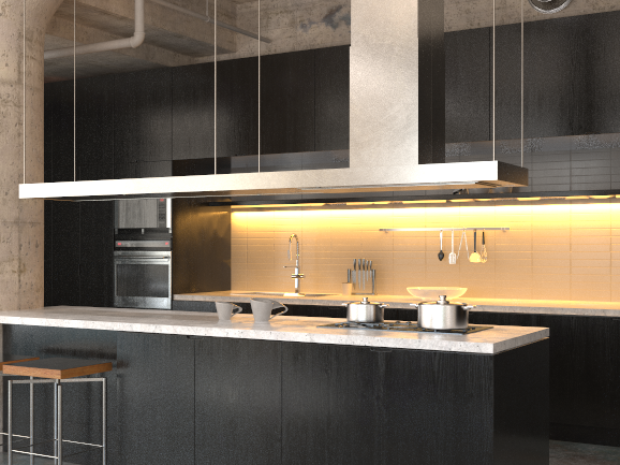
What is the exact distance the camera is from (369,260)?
345 inches

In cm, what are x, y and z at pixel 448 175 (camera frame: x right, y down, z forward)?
(67, -28, 471)

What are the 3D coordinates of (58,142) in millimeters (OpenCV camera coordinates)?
(-2480, -892, 9217)

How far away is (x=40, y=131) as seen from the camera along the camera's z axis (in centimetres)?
664

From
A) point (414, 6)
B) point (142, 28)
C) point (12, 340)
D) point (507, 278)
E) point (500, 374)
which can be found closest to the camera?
point (500, 374)

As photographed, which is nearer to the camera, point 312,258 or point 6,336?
point 6,336

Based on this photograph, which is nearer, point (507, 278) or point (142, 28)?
point (142, 28)

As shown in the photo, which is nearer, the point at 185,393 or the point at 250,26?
the point at 185,393

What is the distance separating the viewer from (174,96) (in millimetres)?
8566

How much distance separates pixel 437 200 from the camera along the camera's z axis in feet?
26.5

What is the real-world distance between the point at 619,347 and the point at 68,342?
3.76 m

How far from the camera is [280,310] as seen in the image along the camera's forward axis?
803cm

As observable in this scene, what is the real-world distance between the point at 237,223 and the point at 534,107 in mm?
3409

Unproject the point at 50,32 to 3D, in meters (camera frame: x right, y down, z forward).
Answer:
(-2.16, -1.67, 7.82)

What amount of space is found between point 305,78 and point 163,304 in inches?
94.8

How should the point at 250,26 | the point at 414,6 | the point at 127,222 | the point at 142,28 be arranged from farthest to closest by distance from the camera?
the point at 250,26
the point at 127,222
the point at 142,28
the point at 414,6

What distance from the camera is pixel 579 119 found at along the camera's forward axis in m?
6.94

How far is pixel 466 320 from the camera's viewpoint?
491 centimetres

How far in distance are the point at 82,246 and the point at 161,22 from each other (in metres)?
2.29

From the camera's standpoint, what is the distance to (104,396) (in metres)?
5.54

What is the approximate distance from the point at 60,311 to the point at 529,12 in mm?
4626

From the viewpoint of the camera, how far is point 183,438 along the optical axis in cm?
515

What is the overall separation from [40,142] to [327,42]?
335cm
